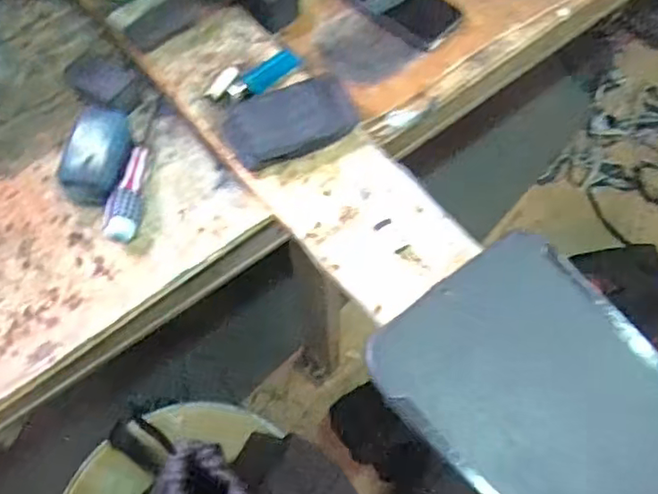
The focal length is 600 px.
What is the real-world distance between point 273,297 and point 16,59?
78.6cm

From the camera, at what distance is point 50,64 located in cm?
66.9

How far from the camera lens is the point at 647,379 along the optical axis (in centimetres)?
48.2

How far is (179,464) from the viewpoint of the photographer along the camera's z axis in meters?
0.327

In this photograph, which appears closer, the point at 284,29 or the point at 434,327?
the point at 434,327

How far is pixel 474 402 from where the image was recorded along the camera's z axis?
19.12 inches

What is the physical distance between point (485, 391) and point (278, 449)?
340 millimetres

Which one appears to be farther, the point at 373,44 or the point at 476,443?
the point at 373,44

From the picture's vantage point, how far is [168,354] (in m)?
1.272

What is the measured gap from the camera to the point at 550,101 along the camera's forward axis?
1.521 meters

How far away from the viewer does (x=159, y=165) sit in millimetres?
609

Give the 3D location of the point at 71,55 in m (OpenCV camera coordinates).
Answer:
(-0.290, -0.216, 0.681)

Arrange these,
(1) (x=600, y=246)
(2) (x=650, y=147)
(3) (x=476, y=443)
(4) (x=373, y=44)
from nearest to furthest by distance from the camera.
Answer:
(3) (x=476, y=443) < (4) (x=373, y=44) < (1) (x=600, y=246) < (2) (x=650, y=147)

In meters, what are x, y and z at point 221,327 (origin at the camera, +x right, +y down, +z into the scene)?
(-0.236, 0.175, 1.324)

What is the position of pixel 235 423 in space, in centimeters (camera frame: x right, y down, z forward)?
(-12.8, 24.1, 82.6)

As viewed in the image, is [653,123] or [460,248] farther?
[653,123]

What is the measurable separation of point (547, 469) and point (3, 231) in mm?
530

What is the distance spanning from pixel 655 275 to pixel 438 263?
105.7cm

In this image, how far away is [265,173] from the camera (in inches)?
23.03

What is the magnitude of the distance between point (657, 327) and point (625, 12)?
1076mm

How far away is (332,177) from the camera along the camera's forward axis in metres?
0.586

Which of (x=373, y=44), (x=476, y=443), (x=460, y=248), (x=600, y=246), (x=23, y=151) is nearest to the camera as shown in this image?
(x=476, y=443)

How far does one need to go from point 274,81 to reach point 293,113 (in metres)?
0.076
